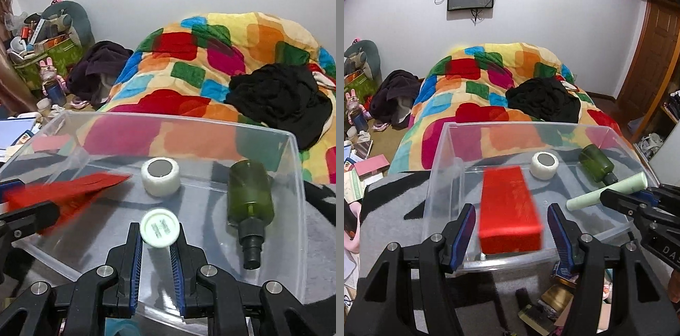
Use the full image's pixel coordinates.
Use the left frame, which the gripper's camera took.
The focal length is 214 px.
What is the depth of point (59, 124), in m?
0.236
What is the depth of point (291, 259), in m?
0.094
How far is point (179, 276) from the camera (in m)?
0.078
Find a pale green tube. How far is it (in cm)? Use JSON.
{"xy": [160, 227], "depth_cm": 10.1}
